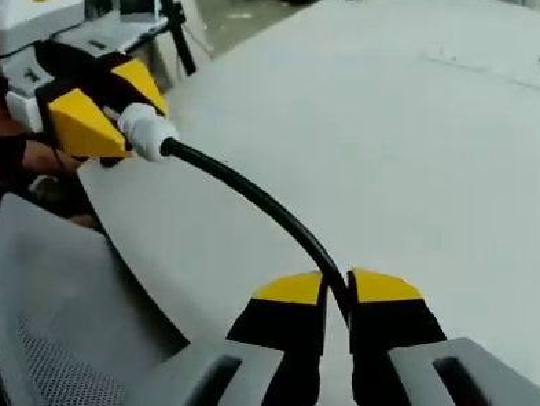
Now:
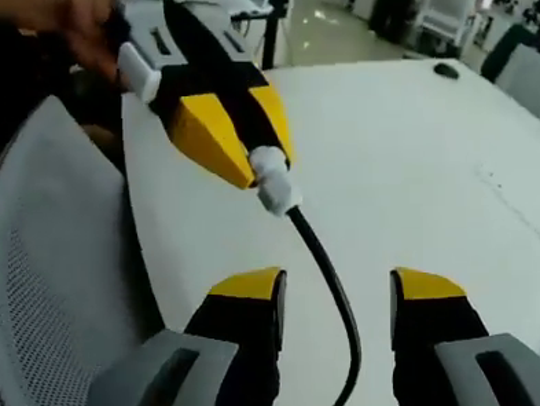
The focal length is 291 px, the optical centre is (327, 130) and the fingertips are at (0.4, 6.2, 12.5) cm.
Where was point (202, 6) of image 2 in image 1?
[66, 32]
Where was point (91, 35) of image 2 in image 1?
out of view
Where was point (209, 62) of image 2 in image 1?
[74, 68]
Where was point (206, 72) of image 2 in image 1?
[71, 76]
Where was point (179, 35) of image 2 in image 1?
[46, 62]
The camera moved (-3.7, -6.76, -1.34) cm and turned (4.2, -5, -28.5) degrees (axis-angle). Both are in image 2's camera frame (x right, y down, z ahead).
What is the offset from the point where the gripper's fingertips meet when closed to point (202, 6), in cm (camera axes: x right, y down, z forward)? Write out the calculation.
Same point in image 1: (66, 32)
Lens distortion: too large to triangulate
Depth ≈ 16.1 cm
Right of the camera ≈ -7.9 cm
Down from the camera ≈ -7.9 cm
From the fingertips = (right, down, depth) - fingertips = (-7.9, -7.9, 16.1) - (0.4, 6.2, 12.5) = (-8.3, -14.1, 3.6) cm
Between the fingers? no
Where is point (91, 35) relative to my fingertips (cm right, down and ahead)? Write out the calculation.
Same point in image 1: out of view, so can't triangulate
Depth ≈ 13.1 cm
Right of the camera ≈ -14.9 cm
Down from the camera ≈ -6.0 cm
From the fingertips = (right, down, depth) - fingertips = (-14.9, -6.0, 13.1) - (0.4, 6.2, 12.5) = (-15.3, -12.2, 0.6) cm
Between the fingers? no
